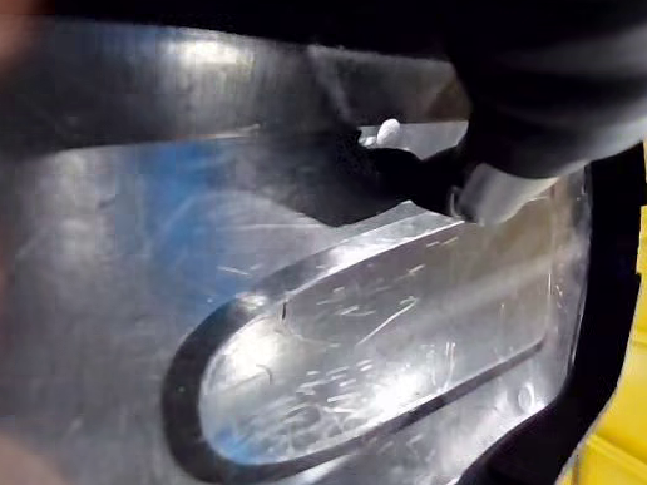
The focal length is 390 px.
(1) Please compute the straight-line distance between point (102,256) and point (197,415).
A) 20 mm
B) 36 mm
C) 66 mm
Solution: C
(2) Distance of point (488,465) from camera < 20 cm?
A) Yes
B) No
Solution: A
